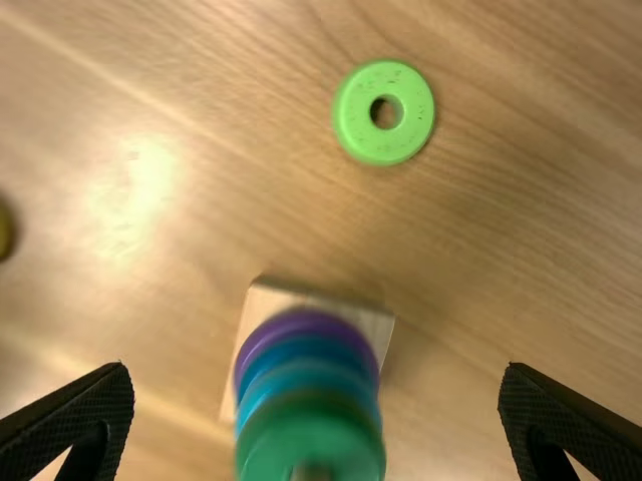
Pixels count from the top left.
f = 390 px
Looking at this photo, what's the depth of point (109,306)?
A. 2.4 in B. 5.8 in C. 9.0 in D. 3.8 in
C
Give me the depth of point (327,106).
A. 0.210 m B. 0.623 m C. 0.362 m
A
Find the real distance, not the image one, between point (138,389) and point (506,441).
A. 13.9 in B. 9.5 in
B
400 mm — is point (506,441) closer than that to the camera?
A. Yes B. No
A
